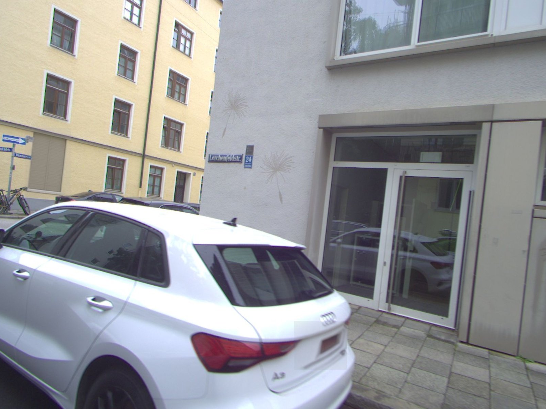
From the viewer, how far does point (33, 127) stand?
16.8 m

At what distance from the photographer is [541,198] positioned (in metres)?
4.33

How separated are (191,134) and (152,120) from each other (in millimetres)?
3315

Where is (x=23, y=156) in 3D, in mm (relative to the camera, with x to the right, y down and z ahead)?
(-10615, -1966, 14680)

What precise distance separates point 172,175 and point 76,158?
6426 millimetres

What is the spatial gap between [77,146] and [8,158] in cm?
332

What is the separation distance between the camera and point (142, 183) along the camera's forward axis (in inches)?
860

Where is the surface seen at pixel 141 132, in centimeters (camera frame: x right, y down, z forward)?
(-829, -436, 2163)

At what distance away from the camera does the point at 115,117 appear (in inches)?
935

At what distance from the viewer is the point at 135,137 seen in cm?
2135

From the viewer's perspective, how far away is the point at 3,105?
611 inches

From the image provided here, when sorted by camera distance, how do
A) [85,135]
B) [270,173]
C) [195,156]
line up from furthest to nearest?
[195,156]
[85,135]
[270,173]

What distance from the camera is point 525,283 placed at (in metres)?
3.99

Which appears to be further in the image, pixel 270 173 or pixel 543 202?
pixel 270 173

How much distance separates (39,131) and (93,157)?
2.86 metres

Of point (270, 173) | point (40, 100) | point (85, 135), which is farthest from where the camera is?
point (85, 135)

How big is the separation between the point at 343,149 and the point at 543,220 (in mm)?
3433

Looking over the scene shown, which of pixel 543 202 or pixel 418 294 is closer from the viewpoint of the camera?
pixel 543 202

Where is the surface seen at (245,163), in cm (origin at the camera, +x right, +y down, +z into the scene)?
(-54, -78, 670)

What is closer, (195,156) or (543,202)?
(543,202)

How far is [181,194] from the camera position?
25340 mm

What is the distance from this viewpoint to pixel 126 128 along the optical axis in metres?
21.0

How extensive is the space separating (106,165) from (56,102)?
3911 mm
